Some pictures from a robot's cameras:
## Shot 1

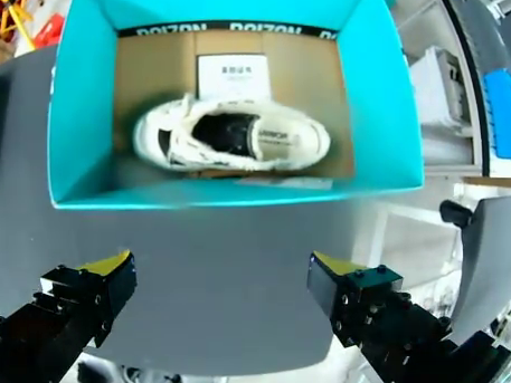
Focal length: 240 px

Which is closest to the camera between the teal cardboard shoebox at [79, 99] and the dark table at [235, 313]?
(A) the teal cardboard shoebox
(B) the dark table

(A)

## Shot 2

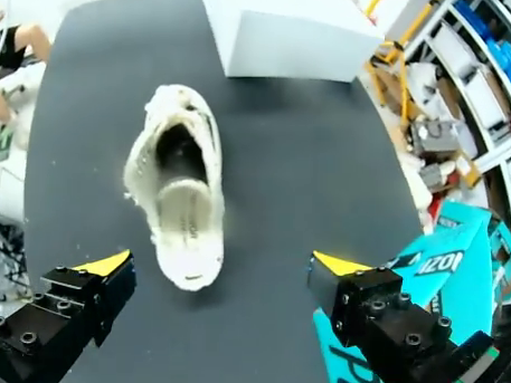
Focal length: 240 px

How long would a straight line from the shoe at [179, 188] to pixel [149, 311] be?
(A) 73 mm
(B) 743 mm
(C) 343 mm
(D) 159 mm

(D)

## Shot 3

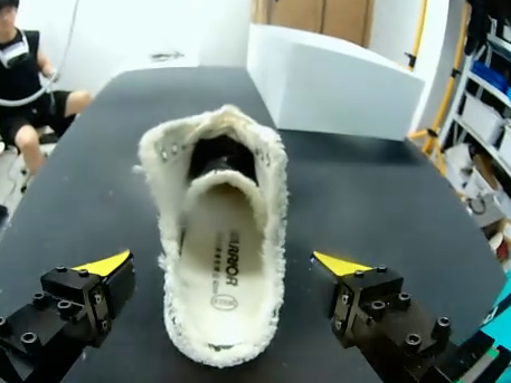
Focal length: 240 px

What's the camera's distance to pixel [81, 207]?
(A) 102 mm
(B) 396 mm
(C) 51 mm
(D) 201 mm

(D)

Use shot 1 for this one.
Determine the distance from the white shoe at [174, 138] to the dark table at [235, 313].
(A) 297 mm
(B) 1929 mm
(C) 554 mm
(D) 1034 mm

(A)

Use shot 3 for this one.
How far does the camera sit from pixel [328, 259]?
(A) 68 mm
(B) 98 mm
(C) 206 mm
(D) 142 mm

(B)

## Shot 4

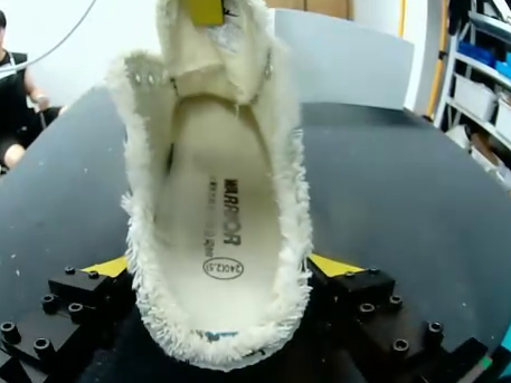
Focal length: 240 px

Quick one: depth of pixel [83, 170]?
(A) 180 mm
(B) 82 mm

(A)

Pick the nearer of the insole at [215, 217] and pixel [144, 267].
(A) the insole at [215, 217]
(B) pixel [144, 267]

(B)

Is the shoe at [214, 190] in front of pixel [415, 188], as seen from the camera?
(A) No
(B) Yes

(B)

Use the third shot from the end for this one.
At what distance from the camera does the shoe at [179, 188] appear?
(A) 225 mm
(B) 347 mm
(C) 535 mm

(A)

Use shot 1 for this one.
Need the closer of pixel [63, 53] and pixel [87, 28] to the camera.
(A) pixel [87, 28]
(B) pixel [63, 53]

(B)

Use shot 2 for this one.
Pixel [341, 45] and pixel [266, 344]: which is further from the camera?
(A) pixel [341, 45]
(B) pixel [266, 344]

(A)

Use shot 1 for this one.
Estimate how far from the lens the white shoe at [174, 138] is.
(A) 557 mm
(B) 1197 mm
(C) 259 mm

(C)

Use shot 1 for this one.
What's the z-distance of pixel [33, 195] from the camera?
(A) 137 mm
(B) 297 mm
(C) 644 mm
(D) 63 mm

(B)

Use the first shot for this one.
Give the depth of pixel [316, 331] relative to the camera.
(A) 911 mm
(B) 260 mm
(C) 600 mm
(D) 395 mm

(D)

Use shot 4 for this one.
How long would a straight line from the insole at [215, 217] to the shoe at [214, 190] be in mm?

19 mm.

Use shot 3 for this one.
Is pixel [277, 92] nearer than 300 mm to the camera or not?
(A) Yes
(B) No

(B)

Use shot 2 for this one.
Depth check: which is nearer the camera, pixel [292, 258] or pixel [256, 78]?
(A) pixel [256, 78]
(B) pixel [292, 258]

(B)

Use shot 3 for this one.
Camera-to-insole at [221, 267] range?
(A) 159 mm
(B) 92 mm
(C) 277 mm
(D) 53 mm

(A)

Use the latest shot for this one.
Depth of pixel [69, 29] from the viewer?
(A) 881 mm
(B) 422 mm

(A)

